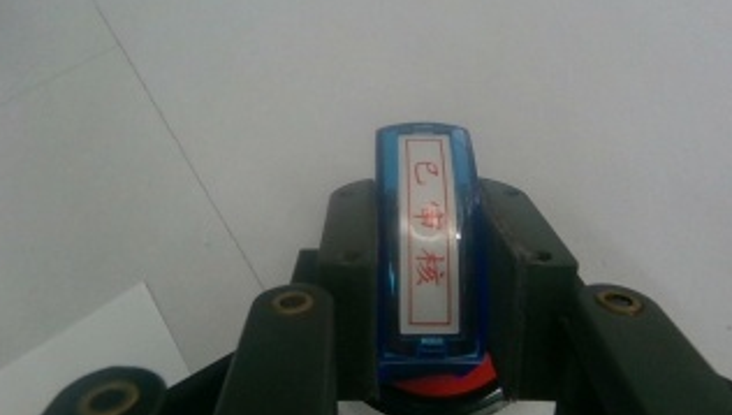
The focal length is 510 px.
the blue stamp at (429,253) camera distance (millimeters) = 92
the surface at (61,175) camera distance (millimeters) = 176
the surface at (116,321) camera distance (millimeters) = 156
